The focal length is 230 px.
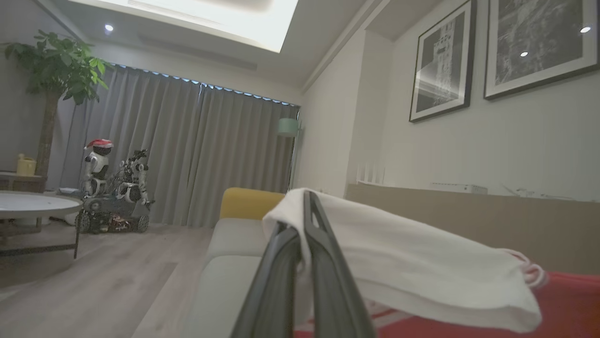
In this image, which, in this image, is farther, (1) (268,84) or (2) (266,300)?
(1) (268,84)

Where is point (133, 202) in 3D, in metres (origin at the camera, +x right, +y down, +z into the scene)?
(-1.970, 0.277, 2.659)

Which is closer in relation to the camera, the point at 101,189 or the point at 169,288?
the point at 169,288

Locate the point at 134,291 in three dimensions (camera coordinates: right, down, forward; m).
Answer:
(-1.045, 0.707, 1.401)

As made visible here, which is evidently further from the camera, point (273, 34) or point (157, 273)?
point (273, 34)

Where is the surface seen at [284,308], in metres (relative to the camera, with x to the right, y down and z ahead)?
(-0.004, 0.033, 0.058)

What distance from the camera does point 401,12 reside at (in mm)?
1607

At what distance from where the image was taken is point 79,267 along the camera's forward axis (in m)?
1.55

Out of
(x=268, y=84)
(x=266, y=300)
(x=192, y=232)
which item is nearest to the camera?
(x=266, y=300)

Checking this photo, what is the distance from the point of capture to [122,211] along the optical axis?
2568 mm

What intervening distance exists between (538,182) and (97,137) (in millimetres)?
4189

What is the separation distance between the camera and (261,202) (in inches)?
103.29

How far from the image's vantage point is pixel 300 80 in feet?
11.22

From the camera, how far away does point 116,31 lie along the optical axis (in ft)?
8.96

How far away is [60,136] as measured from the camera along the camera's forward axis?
2646mm

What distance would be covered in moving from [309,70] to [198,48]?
4.870 ft

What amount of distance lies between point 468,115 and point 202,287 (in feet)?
4.96

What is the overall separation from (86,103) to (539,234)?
430.2 centimetres

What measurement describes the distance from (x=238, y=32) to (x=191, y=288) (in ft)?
8.44

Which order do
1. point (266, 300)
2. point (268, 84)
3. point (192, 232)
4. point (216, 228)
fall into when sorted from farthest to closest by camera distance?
point (268, 84)
point (192, 232)
point (216, 228)
point (266, 300)

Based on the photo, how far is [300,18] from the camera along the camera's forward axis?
2160mm

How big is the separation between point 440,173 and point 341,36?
68.15 inches

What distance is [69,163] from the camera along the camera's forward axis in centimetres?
282.6
